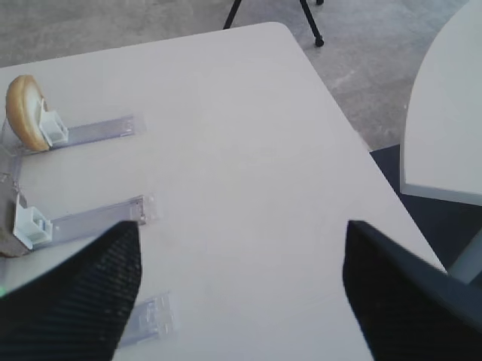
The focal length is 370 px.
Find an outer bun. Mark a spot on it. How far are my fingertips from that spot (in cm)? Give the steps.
Where the fingertips would meet: pixel (241, 244), depth ~ 12.2 cm
Outer bun: pixel (24, 93), depth ~ 42.6 cm
Forward = object depth - fingertip depth = 42.6 - 12.2 = 30.4 cm
Right of the fingertips ~ -25.1 cm
Down from the fingertips ~ -11.2 cm
Distance = sqrt(forward**2 + right**2 + down**2) = sqrt(30.4**2 + (-25.1)**2 + (-11.2)**2) = 41.0 cm
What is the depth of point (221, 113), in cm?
53.0
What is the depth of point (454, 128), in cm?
57.5
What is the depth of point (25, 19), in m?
2.09
